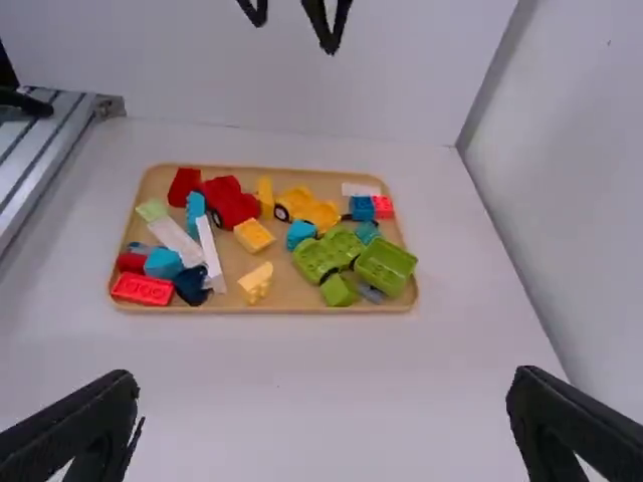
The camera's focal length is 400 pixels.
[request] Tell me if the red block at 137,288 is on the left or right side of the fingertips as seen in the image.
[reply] left
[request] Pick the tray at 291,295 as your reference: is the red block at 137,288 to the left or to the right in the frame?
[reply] left
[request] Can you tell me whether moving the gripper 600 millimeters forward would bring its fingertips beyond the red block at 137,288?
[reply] yes
